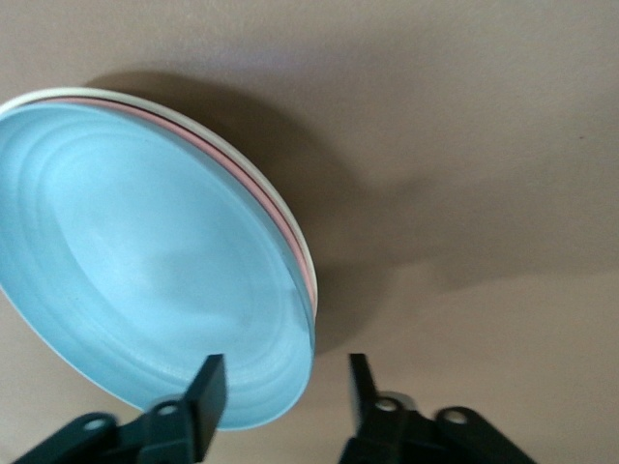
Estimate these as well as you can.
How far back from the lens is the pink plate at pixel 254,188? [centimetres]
15.2 centimetres

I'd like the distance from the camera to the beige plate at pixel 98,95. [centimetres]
15.7 centimetres

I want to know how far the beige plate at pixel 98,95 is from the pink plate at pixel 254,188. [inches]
3.1 inches

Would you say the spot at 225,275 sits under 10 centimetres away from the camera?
No

